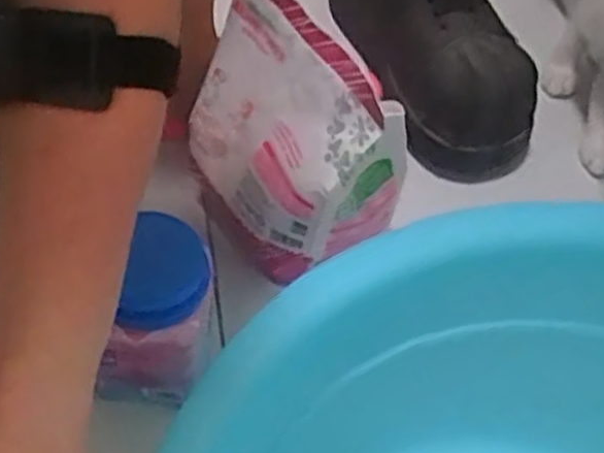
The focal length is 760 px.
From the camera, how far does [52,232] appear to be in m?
0.29

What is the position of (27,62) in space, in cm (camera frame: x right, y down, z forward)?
(-10.8, -6.5, 29.6)

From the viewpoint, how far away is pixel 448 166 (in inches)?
25.71

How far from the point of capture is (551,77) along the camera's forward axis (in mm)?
748

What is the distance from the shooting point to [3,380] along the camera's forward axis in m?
0.28

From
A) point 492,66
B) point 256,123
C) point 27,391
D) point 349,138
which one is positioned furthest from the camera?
point 492,66

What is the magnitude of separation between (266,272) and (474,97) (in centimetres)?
22.2

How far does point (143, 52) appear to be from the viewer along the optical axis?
1.020 feet

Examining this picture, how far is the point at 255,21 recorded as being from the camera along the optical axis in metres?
0.51

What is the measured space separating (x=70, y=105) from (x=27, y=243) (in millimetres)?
57

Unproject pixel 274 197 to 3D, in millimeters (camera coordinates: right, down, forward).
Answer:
(-19, -19, 518)

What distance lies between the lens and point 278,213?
52.0cm

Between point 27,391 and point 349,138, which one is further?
point 349,138

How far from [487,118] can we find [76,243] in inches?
17.30

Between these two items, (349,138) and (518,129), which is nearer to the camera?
(349,138)

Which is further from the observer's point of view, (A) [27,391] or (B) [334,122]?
(B) [334,122]

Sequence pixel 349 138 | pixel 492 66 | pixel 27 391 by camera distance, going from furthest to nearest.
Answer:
pixel 492 66, pixel 349 138, pixel 27 391

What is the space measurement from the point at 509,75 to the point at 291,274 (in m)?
0.24

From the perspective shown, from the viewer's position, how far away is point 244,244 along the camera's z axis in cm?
60.0

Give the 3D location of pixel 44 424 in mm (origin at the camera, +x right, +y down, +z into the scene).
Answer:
(-99, 76, 279)

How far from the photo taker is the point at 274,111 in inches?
20.24

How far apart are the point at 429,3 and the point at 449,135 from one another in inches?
4.32

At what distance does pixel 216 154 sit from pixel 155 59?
0.808 ft
